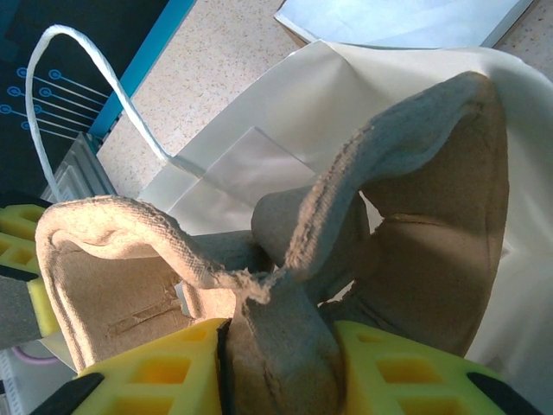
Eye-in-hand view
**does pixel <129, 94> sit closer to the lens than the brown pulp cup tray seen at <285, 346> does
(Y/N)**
N

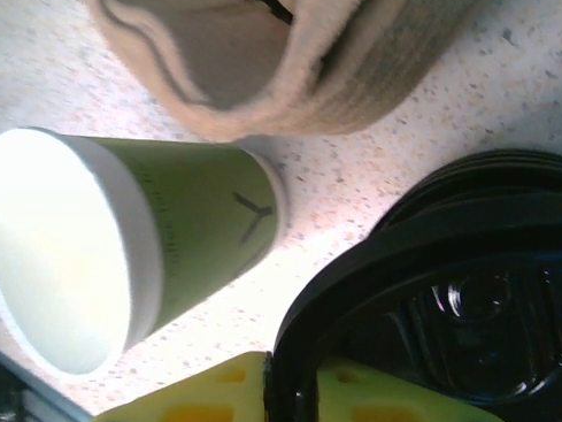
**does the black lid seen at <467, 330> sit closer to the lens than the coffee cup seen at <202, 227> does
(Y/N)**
Y

